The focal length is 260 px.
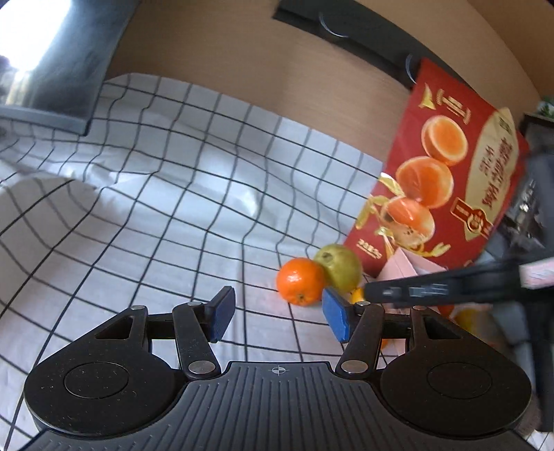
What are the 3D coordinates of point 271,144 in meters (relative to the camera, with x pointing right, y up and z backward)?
(-0.010, 0.125, -0.369)

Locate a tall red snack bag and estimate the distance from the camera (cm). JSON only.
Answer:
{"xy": [450, 180], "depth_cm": 31.3}

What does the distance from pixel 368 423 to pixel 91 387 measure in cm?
6.6

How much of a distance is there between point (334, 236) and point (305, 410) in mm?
359

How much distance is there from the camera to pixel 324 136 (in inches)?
14.58

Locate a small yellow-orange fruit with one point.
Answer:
(357, 295)

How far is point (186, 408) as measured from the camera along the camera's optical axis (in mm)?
45

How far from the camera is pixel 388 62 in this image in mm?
320

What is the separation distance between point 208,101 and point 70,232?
25.4cm

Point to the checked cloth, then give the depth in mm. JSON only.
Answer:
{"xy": [173, 194], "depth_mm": 285}

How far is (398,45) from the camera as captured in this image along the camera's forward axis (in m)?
0.301

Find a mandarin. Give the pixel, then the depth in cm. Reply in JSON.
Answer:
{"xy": [300, 281], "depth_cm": 23.8}

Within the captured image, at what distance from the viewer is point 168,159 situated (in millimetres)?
305

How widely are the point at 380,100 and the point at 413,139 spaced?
93mm

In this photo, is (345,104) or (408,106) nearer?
(408,106)

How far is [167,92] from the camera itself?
31.2 cm

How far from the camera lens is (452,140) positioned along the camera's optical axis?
29.9 centimetres

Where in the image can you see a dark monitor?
[69,69]

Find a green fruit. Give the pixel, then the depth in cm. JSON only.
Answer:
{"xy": [339, 272], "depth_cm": 26.1}

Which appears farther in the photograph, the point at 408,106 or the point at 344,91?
the point at 344,91

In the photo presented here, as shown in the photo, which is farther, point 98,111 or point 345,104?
point 345,104

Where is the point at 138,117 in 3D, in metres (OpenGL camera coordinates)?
(-0.184, 0.147, -0.283)

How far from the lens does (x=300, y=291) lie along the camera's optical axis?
24.0 centimetres
